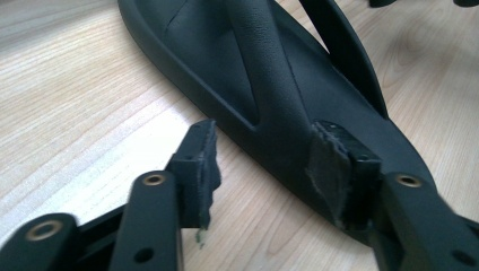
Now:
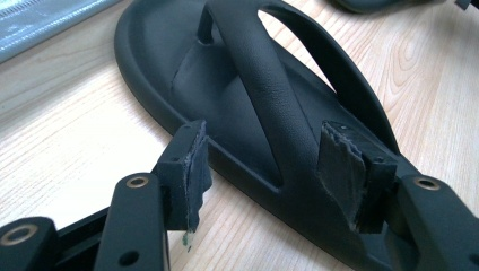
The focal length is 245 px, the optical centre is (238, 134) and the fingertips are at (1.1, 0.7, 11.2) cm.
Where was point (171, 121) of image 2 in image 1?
[162, 59]
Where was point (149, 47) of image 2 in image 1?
out of view
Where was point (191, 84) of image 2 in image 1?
[186, 29]
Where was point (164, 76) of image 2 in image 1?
[161, 19]
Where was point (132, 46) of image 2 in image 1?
out of view
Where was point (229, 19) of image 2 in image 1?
out of view
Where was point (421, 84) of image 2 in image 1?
[428, 66]
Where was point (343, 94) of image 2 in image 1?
[336, 54]
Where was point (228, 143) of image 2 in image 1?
[214, 83]
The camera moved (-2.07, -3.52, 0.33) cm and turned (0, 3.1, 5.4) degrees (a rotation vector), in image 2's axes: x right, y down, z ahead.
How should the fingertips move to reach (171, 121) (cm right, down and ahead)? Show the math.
Match in image 1: (162, 59)
Lens distortion: small
Without the rotation = (162, 59) rotated by (0, -3.1, -5.4) degrees = (140, 66)
Parallax in y = 66 - 121 = -55 px
Pixels from centre = 66 - 134 = -68 px
Depth = (focal length * move down - pixels from centre * move ahead) / parallax = (245 * (-3.52) - (-68) * 0.33) / (-55) = (-862.4 - (-22.44)) / (-55) = -839.96 / (-55) = 15.3 cm
Right of the camera = (x - centre x) * depth / focal length = (171 - 238) * 15.3 / 245 = -4.2 cm
Down from the camera = (y - centre y) * depth / focal length = (121 - 134) * 15.3 / 245 = -0.8 cm
From the fingertips = (right, down, depth) - fingertips = (-4.2, -0.8, 15.3) - (1.1, 0.7, 11.2) = (-5.3, -1.5, 4.1) cm
Between the fingers? no
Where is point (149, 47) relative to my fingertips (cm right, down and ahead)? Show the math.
Match in image 1: out of view, so can't triangulate
Estimated depth ≈ 16.8 cm
Right of the camera = (x - centre x) * depth / focal length = (149 - 238) * 16.8 / 245 = -6.1 cm
Down from the camera = (y - centre y) * depth / focal length = (47 - 134) * 16.8 / 245 = -6.0 cm
From the fingertips = (right, down, depth) - fingertips = (-6.1, -6.0, 16.8) - (1.1, 0.7, 11.2) = (-7.2, -6.7, 5.6) cm
Between the fingers? no
